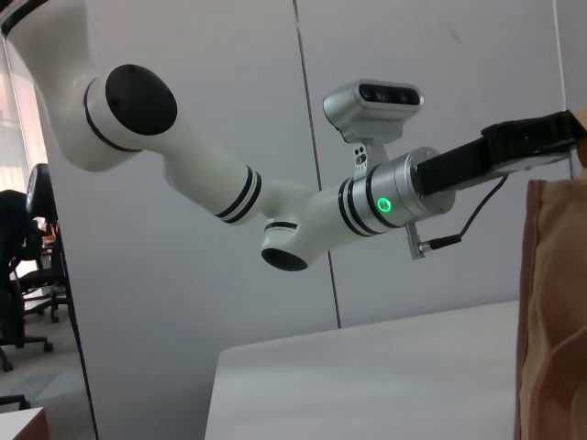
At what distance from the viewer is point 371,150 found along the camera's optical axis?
0.499 m

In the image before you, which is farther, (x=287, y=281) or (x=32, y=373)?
(x=32, y=373)

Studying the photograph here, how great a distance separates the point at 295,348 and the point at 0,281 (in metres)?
3.014

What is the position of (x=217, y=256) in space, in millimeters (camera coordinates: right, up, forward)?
(-126, -54, 858)

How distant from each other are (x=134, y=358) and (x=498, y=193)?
0.628 metres

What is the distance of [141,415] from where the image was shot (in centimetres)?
86.4

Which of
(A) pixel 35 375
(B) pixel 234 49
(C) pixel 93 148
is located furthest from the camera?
(A) pixel 35 375

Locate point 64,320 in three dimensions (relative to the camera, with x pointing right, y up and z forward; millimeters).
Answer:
(-1780, -751, 4246)

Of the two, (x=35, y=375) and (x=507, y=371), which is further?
(x=35, y=375)

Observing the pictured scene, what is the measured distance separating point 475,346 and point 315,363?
8.03 inches

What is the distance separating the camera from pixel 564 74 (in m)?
0.888

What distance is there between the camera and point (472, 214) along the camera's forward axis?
866 mm

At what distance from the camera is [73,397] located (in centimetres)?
261.5

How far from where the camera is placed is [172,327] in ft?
2.816

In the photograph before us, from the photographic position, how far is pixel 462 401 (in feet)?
1.836

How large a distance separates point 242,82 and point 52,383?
8.306ft

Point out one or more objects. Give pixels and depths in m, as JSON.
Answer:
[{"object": "office chair", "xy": [27, 276], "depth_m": 4.095}]

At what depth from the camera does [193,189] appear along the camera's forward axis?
0.509 metres
